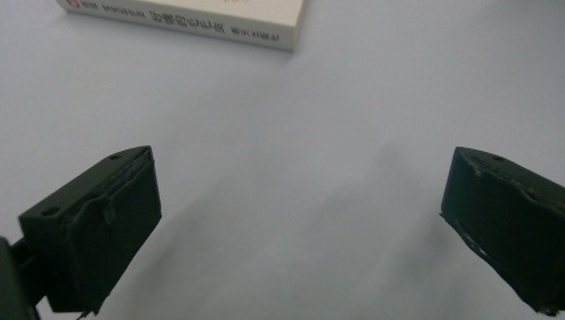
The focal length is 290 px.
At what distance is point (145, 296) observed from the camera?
10.1 cm

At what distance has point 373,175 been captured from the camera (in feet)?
0.395

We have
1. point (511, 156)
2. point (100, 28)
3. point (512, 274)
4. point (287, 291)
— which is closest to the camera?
point (512, 274)

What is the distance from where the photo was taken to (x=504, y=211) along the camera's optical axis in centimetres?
6.8

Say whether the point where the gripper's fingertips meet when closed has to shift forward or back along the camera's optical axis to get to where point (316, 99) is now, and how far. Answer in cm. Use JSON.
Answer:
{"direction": "forward", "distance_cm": 2.2}

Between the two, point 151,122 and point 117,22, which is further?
point 117,22

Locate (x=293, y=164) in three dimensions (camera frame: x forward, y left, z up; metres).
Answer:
(0.122, -0.005, -0.002)

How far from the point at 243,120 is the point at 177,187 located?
0.040m

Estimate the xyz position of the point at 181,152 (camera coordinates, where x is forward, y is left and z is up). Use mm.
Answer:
(124, 43, 3)

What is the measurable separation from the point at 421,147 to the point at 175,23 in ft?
0.439

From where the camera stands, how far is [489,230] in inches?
2.84

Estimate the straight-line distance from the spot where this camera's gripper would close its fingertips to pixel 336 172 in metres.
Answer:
0.015

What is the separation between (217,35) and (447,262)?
14.4 cm

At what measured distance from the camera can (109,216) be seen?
2.54 inches

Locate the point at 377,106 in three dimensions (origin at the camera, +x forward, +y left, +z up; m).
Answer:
(0.134, -0.044, 0.025)

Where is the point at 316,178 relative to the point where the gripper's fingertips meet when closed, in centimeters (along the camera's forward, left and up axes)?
(0.6, -0.4, 0.0)

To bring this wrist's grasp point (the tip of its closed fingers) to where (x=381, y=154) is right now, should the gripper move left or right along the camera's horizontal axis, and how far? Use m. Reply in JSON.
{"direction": "right", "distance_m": 0.033}

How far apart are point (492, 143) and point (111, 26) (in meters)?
0.195

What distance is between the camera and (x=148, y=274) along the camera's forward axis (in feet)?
0.342

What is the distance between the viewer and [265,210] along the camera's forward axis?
114mm

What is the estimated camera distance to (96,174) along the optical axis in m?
0.068

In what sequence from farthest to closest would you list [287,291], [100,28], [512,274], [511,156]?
[100,28]
[511,156]
[287,291]
[512,274]

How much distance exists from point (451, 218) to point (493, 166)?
2.0 cm

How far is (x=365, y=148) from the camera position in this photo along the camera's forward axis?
12.5 centimetres

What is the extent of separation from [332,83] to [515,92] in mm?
87
